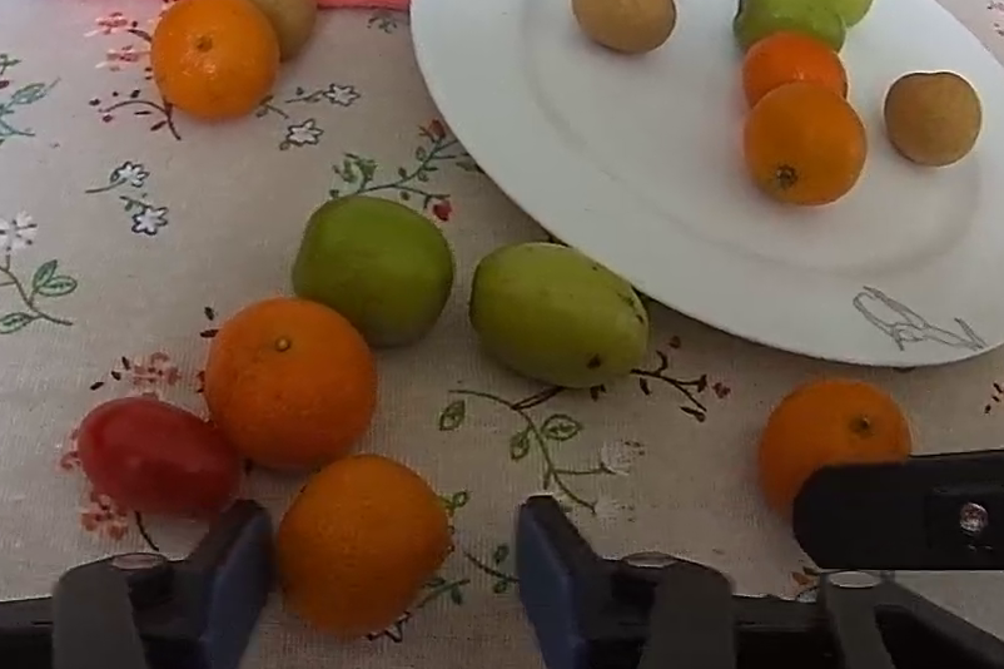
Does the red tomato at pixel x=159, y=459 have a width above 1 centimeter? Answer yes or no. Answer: yes
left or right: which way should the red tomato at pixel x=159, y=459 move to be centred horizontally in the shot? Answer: right
